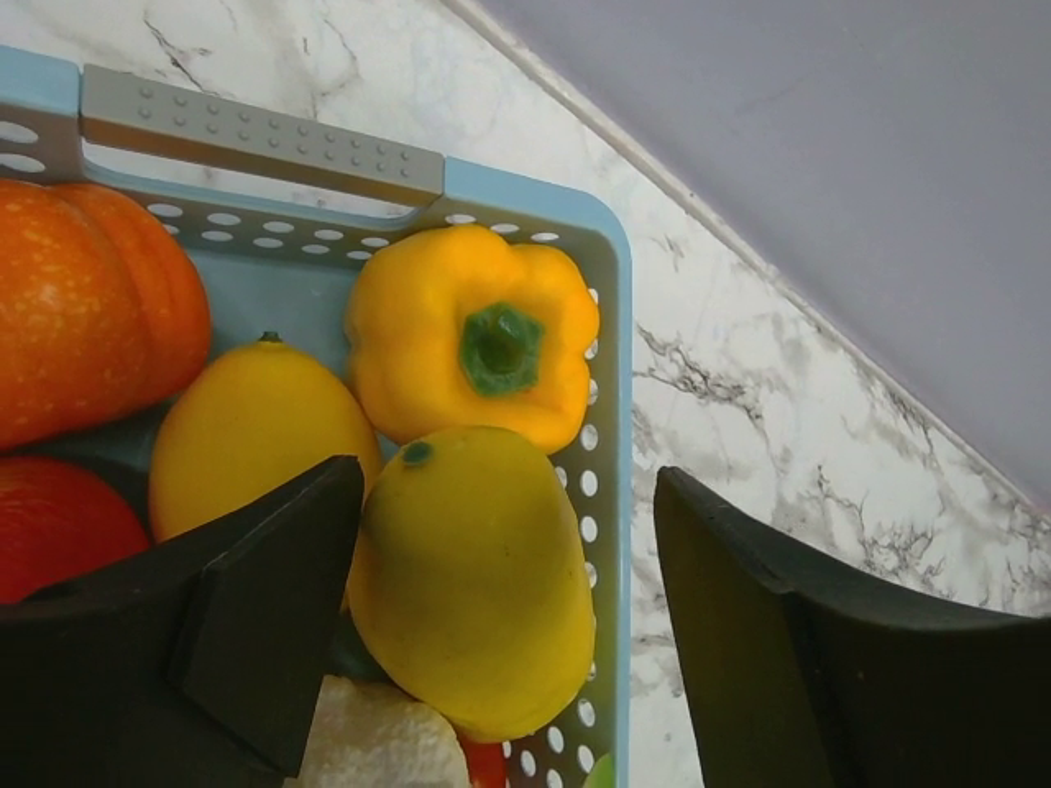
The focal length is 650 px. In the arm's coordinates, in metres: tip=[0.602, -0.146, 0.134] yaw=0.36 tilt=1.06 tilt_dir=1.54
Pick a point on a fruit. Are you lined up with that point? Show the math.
Fruit: pixel (468, 595)
Going straight down, the gripper lands at: (502, 482)
Error right in the image ≈ -0.014 m
Error up in the image ≈ -0.021 m
Image right, in the arm's axes = (cos(yaw), sin(yaw)) = (cos(0.36), sin(0.36)) = (0.936, 0.352)
Image up, in the arm's axes = (-sin(yaw), cos(yaw)) = (-0.352, 0.936)
Move = error right × image right + error up × image up = -0.014 × (0.936, 0.352) + (-0.021) × (-0.352, 0.936) = (-0.006, -0.025) m
New position = tip + move = (0.602, -0.146) + (-0.006, -0.025) = (0.596, -0.171) m
Distance to move = √((-0.006)² + (-0.025)²) = 0.026 m
Lined up (within 0.02 m)? 0.026 ≥ 0.02, so no
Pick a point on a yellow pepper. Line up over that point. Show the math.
Yellow pepper: pixel (468, 327)
Going straight down, the gripper lands at: (502, 482)
Error right in the image ≈ 0.006 m, after correcting for the viewing angle (in raw pixels, the point is left of the landing spot)
Error up in the image ≈ 0.042 m
Image right, in the arm's axes = (cos(yaw), sin(yaw)) = (cos(0.36), sin(0.36)) = (0.936, 0.352)
Image up, in the arm's axes = (-sin(yaw), cos(yaw)) = (-0.352, 0.936)
Move = error right × image right + error up × image up = 0.006 × (0.936, 0.352) + 0.042 × (-0.352, 0.936) = (-0.009, 0.041) m
New position = tip + move = (0.602, -0.146) + (-0.009, 0.041) = (0.593, -0.105) m
Distance to move = √((-0.009)² + 0.041²) = 0.042 m
Lined up before moving (within 0.02 m)? 0.042 ≥ 0.02, so no
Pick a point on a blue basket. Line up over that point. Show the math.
Blue basket: pixel (279, 263)
Going straight down, the gripper lands at: (502, 482)
Error right in the image ≈ -0.028 m
Error up in the image ≈ 0.071 m
Image right, in the arm's axes = (cos(yaw), sin(yaw)) = (cos(0.36), sin(0.36)) = (0.936, 0.352)
Image up, in the arm's axes = (-sin(yaw), cos(yaw)) = (-0.352, 0.936)
Move = error right × image right + error up × image up = -0.028 × (0.936, 0.352) + 0.071 × (-0.352, 0.936) = (-0.051, 0.057) m
New position = tip + move = (0.602, -0.146) + (-0.051, 0.057) = (0.551, -0.089) m
Distance to move = √((-0.051)² + 0.057²) = 0.076 m
Lined up before moving (within 0.02 m)? 0.076 ≥ 0.02, so no
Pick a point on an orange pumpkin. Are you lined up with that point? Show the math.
Orange pumpkin: pixel (104, 304)
Going straight down, the gripper lands at: (502, 482)
Error right in the image ≈ -0.079 m
Error up in the image ≈ 0.038 m
Image right, in the arm's axes = (cos(yaw), sin(yaw)) = (cos(0.36), sin(0.36)) = (0.936, 0.352)
Image up, in the arm's axes = (-sin(yaw), cos(yaw)) = (-0.352, 0.936)
Move = error right × image right + error up × image up = -0.079 × (0.936, 0.352) + 0.038 × (-0.352, 0.936) = (-0.087, 0.008) m
New position = tip + move = (0.602, -0.146) + (-0.087, 0.008) = (0.515, -0.138) m
Distance to move = √((-0.087)² + 0.008²) = 0.087 m
Lined up (within 0.02 m)? 0.087 ≥ 0.02, so no
